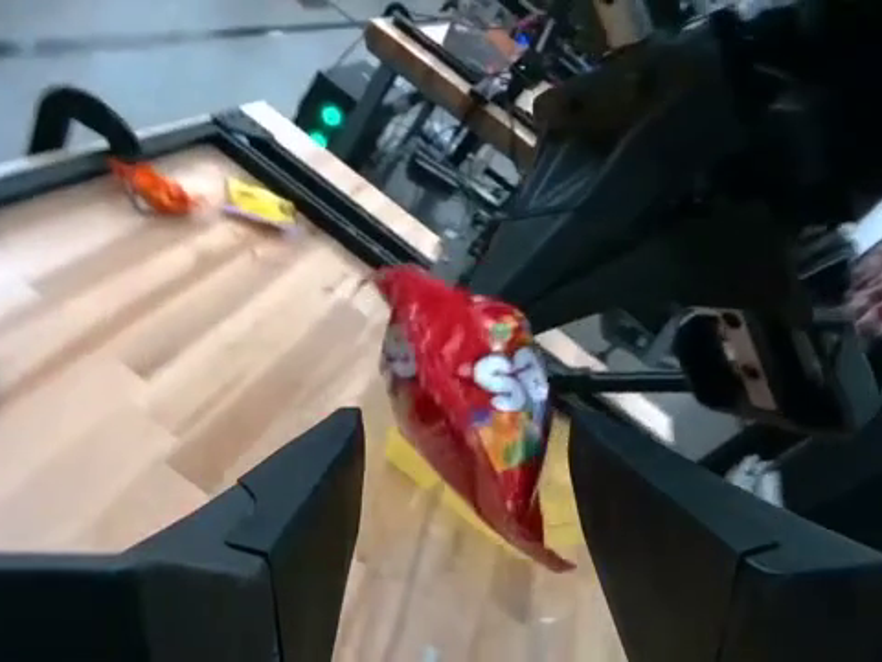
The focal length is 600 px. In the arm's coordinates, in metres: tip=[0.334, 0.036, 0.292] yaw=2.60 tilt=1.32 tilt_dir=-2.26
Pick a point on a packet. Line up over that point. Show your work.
Packet: at (469, 414)
Going straight down, the gripper lands at: (474, 439)
Offset right in the picture ~ -0.003 m
Offset up in the picture ~ 0.003 m
Picture right, in the arm's axes = (cos(yaw), sin(yaw)) = (cos(2.60), sin(2.60)) = (-0.857, 0.516)
Picture up, in the arm's axes = (-sin(yaw), cos(yaw)) = (-0.516, -0.857)
Move = offset right * picture right + offset up * picture up = -0.003 * (-0.857, 0.516) + 0.003 * (-0.516, -0.857) = (0.001, -0.004) m
Goal = tip + move = (0.334, 0.036) + (0.001, -0.004) = (0.335, 0.032) m
Length of the move = sqrt(0.001**2 + (-0.004)**2) = 0.004 m
Lined up before moving (within 0.02 m)? 0.004 < 0.02, so yes
